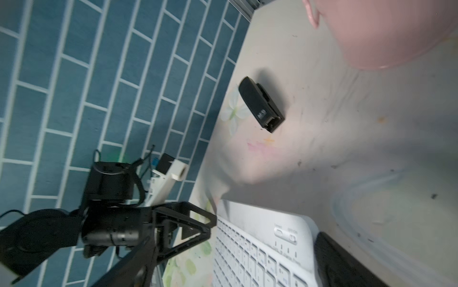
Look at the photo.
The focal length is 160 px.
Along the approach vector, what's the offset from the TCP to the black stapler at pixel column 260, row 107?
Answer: Depth-wise, along the approach, the black stapler at pixel column 260, row 107 lies in front of the fingers by 0.184 m.
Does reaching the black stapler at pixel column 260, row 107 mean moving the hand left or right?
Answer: To bring the tool in line with the black stapler at pixel column 260, row 107, nudge it right.
